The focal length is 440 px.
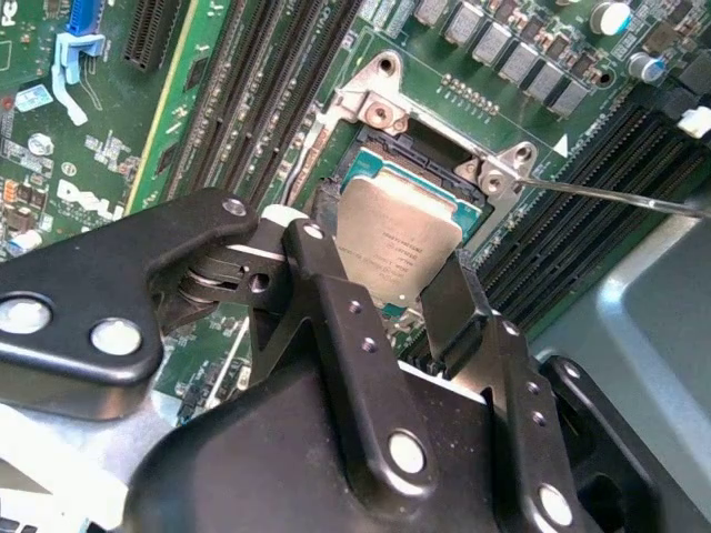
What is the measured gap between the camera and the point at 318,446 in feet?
0.204

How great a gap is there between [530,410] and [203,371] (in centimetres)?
17.0

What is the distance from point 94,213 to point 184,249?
0.359 ft

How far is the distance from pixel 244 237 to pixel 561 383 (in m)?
0.087

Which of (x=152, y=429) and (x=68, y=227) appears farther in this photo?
(x=68, y=227)

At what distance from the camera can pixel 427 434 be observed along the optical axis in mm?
65

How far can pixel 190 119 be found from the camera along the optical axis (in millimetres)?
143

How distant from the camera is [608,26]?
0.123 m

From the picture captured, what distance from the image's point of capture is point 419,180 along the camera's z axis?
0.151 meters

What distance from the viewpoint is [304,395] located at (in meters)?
0.069

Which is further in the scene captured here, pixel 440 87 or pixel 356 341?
pixel 440 87

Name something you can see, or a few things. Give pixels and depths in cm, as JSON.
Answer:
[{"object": "cpu", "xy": [393, 232], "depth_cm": 14.9}]

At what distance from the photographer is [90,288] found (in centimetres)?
6.5

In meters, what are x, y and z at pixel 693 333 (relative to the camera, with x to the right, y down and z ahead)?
(0.111, 0.023, 0.143)

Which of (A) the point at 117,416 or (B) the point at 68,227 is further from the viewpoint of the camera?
(B) the point at 68,227

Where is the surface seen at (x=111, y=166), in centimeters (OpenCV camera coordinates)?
(-8.8, -3.6, 15.8)

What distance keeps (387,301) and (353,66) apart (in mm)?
81

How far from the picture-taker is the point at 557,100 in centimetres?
13.6
